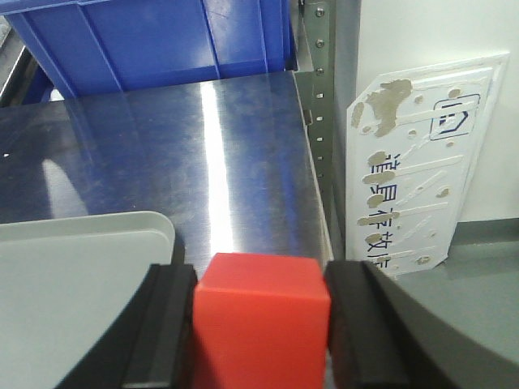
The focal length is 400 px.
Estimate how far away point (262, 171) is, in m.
0.40
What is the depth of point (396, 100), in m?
0.79
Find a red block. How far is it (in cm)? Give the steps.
Position in the image: (260, 300)
Endpoints: (194, 320), (328, 320)
Size in the image = 328 − 194 = 134 px
Real size ≈ 3.3 cm
Depth = focal length × real size / size in the image = 400 × 3.3 / 134 = 9.9 cm
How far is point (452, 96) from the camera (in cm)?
80.6
